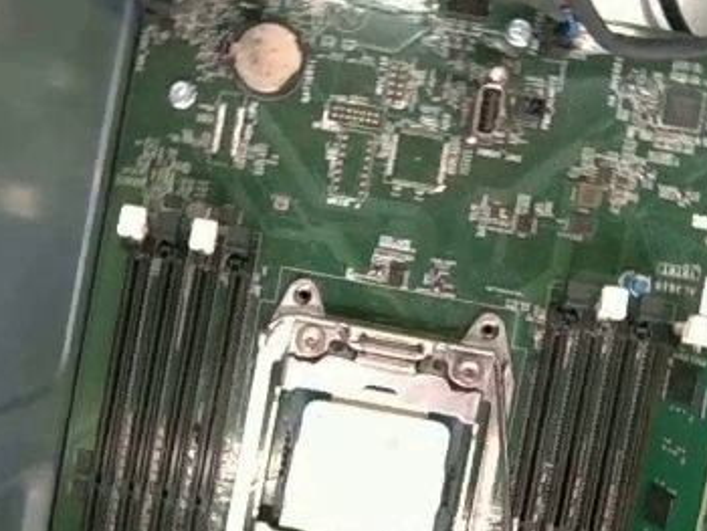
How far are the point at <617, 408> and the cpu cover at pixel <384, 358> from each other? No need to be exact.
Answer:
Looks like 0.07 meters.
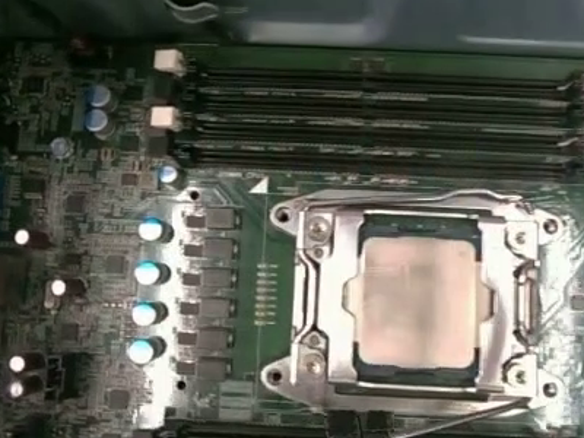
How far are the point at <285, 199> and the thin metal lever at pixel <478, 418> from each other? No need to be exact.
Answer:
Looks like 0.10 meters.
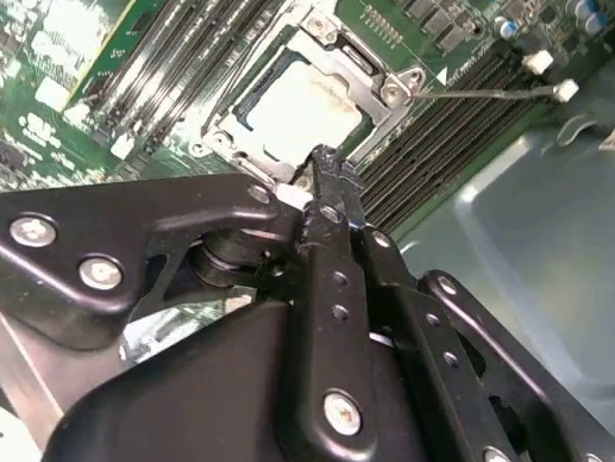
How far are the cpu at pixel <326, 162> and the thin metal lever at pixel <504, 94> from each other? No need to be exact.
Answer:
Looks like 0.11 meters.
